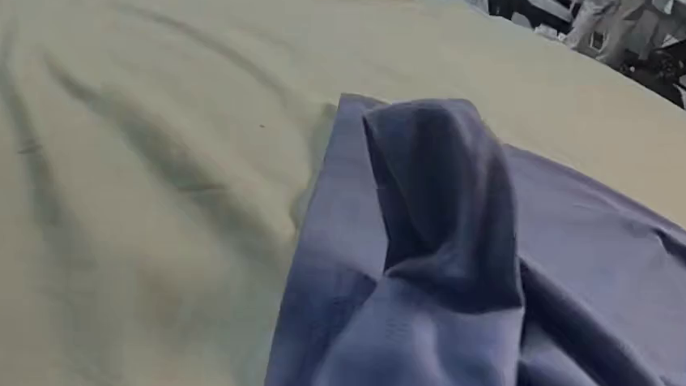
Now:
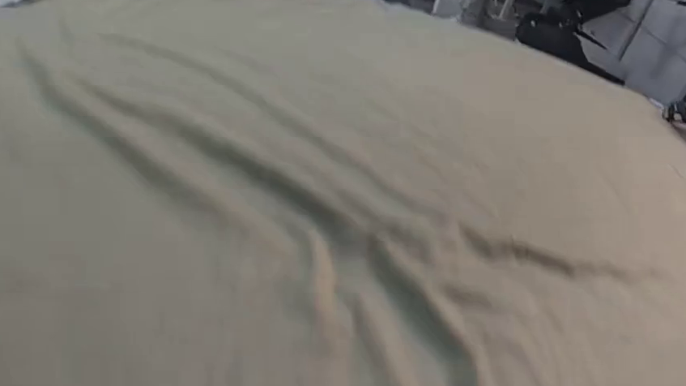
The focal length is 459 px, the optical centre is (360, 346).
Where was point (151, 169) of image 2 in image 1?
[52, 201]
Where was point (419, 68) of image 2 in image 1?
[526, 87]
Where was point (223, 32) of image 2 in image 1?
[267, 13]
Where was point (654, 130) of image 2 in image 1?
out of view
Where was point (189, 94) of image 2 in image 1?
[176, 82]
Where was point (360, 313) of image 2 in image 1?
out of view
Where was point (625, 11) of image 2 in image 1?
out of view
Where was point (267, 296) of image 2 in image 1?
out of view
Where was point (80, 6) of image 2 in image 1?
out of view
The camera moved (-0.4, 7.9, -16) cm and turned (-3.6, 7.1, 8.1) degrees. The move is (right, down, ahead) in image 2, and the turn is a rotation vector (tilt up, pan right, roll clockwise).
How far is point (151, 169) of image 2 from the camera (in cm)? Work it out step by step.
In image 1: (52, 201)
Lens distortion: too large to triangulate
Estimated depth ≈ 29.8 cm
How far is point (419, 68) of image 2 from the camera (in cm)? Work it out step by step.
In image 1: (526, 87)
Lens distortion: too large to triangulate
Estimated depth ≈ 54.7 cm
